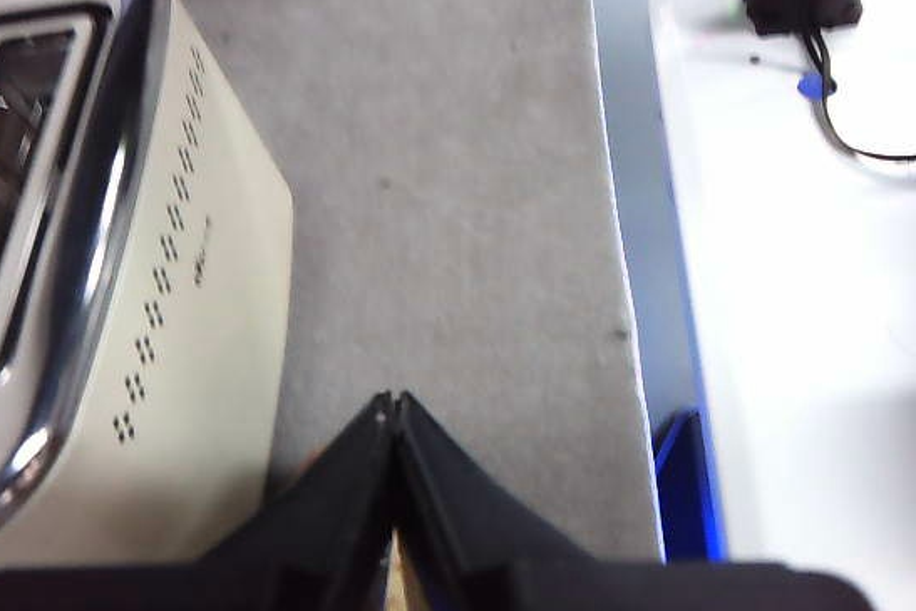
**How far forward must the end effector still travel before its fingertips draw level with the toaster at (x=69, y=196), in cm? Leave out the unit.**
13.7

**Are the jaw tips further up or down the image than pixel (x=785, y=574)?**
up

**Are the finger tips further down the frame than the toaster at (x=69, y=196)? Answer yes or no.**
yes

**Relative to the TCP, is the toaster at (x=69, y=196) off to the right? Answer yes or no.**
no

